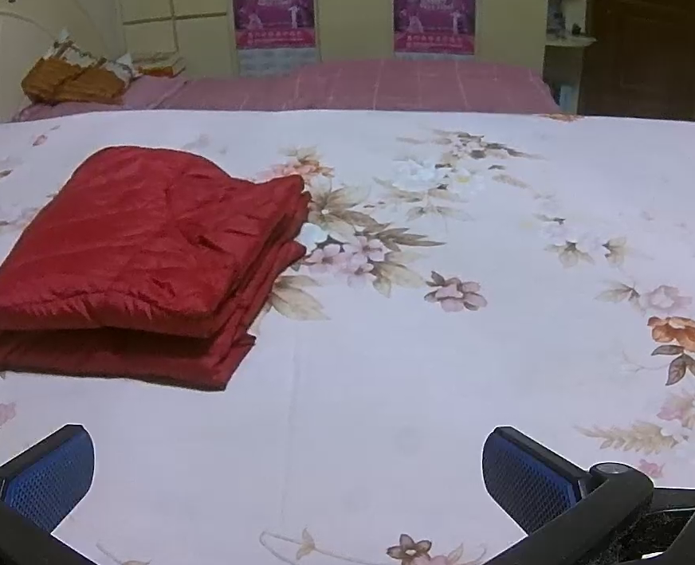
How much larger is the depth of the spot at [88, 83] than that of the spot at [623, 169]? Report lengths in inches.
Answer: About 50.6 inches further away.
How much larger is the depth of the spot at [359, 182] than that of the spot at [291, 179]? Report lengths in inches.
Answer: About 6.1 inches further away.
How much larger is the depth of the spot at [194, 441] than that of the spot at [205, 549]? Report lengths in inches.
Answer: About 2.7 inches further away.
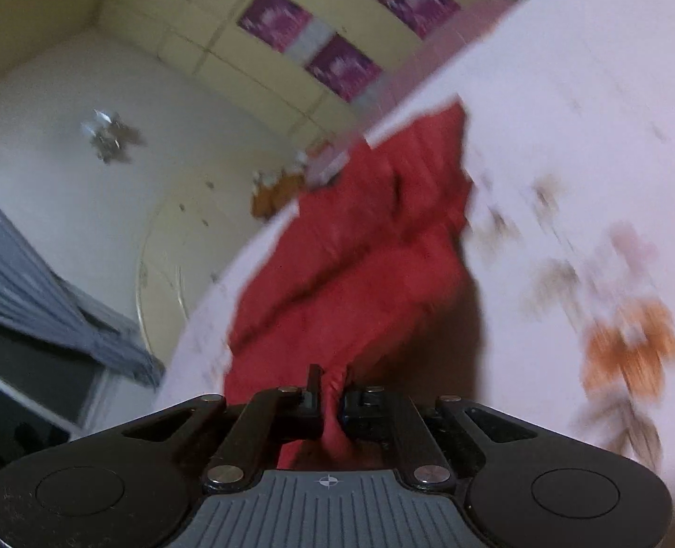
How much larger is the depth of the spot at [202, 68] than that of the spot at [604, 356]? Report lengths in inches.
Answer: About 84.9 inches further away.
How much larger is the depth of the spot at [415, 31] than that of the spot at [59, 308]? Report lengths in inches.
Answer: About 28.8 inches further away.
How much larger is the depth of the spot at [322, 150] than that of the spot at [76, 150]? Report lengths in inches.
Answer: About 32.8 inches further away.
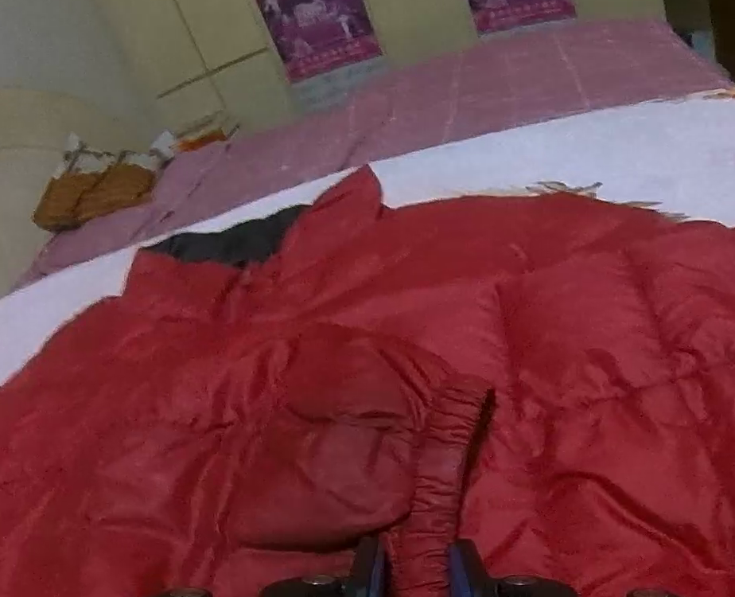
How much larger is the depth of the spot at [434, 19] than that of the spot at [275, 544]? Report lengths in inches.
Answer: About 77.3 inches further away.
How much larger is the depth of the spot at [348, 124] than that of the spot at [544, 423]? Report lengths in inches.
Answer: About 52.2 inches further away.
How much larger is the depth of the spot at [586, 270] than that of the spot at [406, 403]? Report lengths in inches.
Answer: About 2.5 inches further away.
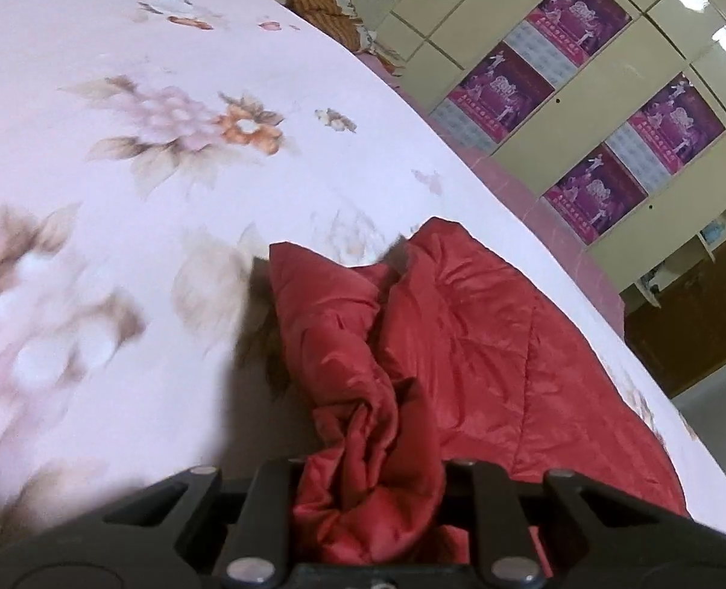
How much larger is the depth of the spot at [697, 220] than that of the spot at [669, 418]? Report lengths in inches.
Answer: About 53.9 inches further away.
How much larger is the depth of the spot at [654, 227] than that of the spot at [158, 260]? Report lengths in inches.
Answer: About 74.4 inches further away.
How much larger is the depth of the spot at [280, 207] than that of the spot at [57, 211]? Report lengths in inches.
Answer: About 4.0 inches further away.
